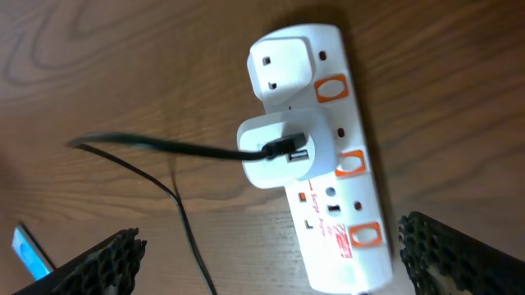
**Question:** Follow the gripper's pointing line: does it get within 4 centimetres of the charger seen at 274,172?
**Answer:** Yep

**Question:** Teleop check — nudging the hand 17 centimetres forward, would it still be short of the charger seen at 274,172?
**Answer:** Nope

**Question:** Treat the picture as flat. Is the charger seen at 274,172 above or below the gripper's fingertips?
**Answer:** In the picture, the charger seen at 274,172 is above the gripper's fingertips.

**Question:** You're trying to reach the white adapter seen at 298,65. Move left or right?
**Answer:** Measured against the claw, the white adapter seen at 298,65 lies right.

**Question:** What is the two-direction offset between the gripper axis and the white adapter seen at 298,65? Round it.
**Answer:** The alignment correction needed for the white adapter seen at 298,65 in the gripper's own frame is 3 centimetres right and 5 centimetres up.

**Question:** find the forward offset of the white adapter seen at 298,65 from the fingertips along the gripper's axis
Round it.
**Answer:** Projected onto the approach axis, the distance from the fingertips to the white adapter seen at 298,65 comes to 12 centimetres.

